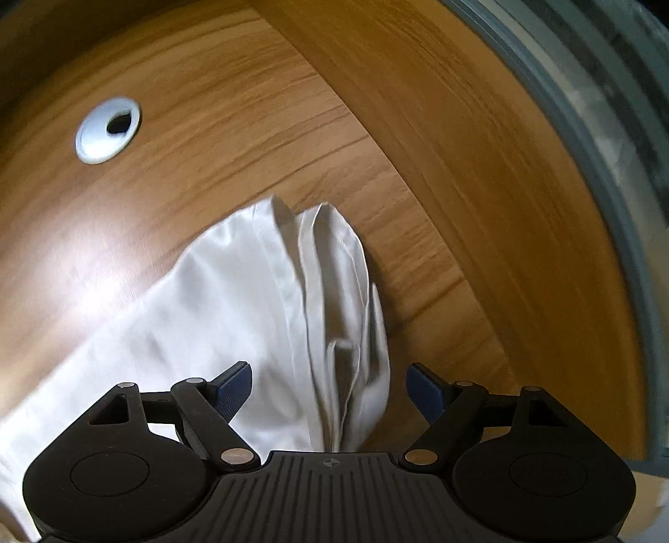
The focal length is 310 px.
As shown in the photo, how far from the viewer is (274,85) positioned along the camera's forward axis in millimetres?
207

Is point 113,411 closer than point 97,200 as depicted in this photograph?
Yes

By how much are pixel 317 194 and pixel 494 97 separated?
0.423ft

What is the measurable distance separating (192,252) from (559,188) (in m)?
0.20

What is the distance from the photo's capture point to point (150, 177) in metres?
0.18

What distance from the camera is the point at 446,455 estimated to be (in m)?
0.06

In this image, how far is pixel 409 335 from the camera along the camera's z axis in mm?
207

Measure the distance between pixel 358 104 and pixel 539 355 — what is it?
0.773ft

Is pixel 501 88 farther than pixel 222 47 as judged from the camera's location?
No

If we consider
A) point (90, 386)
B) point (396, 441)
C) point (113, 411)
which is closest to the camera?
point (113, 411)

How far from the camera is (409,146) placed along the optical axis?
198 mm

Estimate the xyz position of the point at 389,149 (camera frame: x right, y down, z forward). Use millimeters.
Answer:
(41, -101, 214)

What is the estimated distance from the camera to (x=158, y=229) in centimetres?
17.6

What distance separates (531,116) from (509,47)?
0.04 metres

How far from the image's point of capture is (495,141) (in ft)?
0.47

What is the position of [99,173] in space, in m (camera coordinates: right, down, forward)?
(-0.170, -0.081, 0.168)

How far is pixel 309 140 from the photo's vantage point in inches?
8.16

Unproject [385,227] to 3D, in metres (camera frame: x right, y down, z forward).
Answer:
(0.036, -0.040, 0.212)

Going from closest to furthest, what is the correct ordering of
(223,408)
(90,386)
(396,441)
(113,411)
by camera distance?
(113,411), (223,408), (90,386), (396,441)

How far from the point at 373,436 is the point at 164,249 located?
7.21 inches

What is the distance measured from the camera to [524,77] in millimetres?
104

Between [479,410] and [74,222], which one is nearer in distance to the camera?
[479,410]

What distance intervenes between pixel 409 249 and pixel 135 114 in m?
0.23
